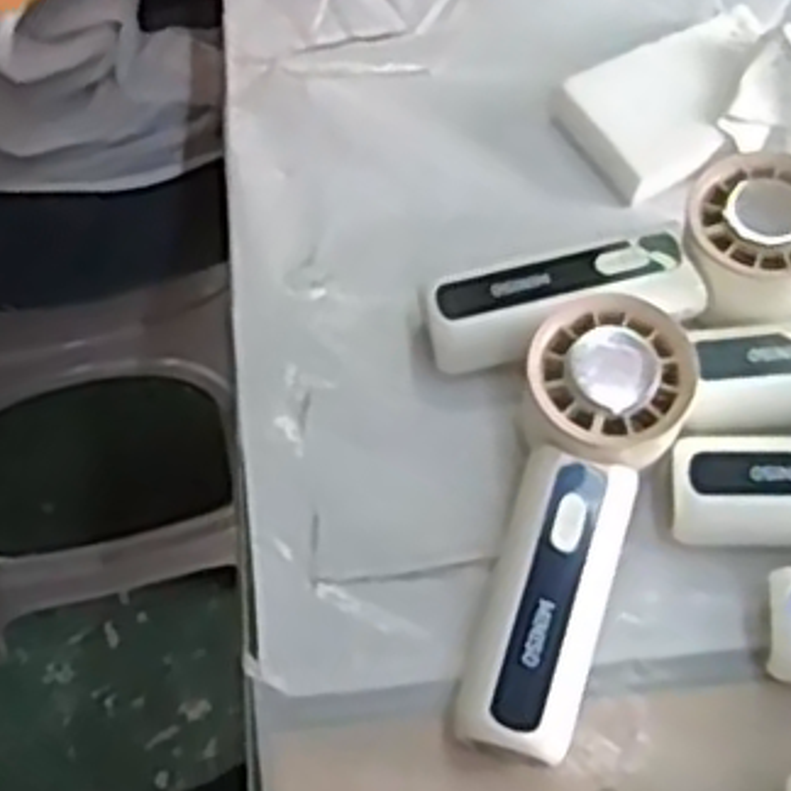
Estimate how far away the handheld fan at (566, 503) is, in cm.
46.6
